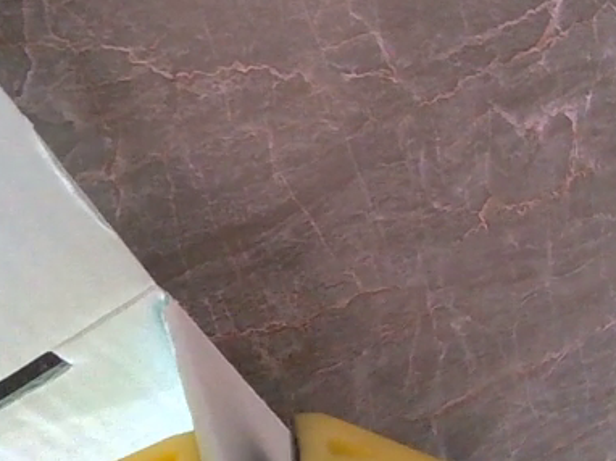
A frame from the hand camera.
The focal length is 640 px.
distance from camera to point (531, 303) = 21.8 centimeters
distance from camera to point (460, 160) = 18.2 centimeters
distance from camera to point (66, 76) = 12.7 centimeters
